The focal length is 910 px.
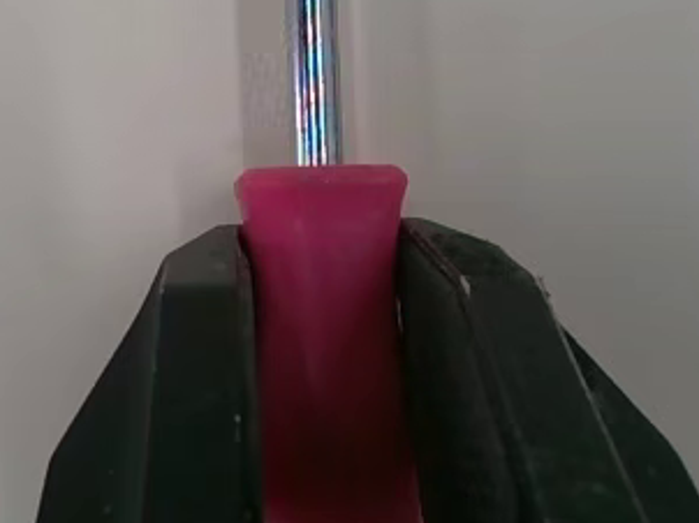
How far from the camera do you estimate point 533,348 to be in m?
0.07

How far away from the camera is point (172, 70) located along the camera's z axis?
10.7 cm

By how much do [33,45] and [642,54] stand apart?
2.91 inches

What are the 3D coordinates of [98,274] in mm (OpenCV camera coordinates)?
(-30, 2, 107)

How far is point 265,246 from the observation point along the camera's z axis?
0.09 m

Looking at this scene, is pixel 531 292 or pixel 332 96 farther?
pixel 332 96

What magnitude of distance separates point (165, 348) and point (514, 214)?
0.176 ft

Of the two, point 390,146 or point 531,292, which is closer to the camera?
point 531,292

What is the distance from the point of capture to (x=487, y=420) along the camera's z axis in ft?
0.23

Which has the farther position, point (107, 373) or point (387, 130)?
point (387, 130)

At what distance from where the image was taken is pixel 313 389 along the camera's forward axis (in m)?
0.09

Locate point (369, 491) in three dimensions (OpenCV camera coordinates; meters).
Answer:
(0.002, 0.022, 0.091)

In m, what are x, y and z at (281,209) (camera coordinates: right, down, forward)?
(-0.007, -0.005, 0.089)

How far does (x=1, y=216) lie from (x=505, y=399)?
2.63 inches

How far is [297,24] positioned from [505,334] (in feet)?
0.15

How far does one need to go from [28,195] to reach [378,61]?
0.148ft

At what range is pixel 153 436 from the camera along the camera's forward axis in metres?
0.07

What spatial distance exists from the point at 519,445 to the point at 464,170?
5.0 centimetres

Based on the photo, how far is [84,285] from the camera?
0.11 m

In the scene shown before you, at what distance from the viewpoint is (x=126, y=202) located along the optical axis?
0.352 ft

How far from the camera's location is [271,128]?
0.11 m
